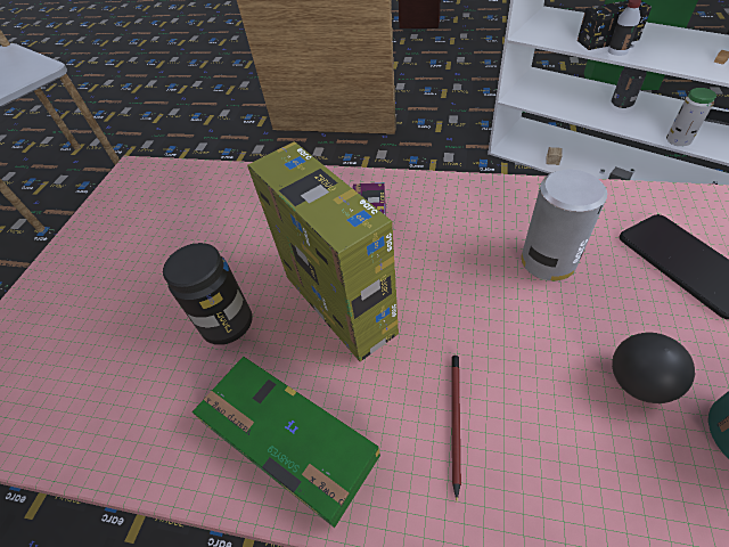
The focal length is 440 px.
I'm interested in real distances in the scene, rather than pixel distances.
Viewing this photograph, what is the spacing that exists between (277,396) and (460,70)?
84.10 inches

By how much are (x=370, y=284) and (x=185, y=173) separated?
19.23 inches

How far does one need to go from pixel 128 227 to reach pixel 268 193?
14.13 inches

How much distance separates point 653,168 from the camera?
1.596 m

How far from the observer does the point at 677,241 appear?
1.813 ft

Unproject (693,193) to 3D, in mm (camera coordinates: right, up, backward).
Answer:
(453, 111, -613)

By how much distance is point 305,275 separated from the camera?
486mm

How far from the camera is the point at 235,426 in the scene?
1.411 ft

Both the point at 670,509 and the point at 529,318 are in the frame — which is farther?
the point at 529,318

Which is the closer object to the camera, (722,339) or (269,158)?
(269,158)

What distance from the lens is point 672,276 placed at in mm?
522

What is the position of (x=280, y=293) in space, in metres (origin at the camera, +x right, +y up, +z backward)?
(-0.107, -0.025, -0.567)

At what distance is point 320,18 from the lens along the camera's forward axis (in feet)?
5.168

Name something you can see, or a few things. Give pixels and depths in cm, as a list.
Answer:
- ball [653, 367]: 39.8 cm
- pen [456, 426]: 43.2 cm
- box [289, 439]: 41.8 cm
- can [562, 223]: 46.6 cm

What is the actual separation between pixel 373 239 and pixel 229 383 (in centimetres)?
22.2

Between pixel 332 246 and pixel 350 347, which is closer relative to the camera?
pixel 332 246

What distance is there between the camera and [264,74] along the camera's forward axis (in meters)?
1.784

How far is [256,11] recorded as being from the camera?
1.599 m
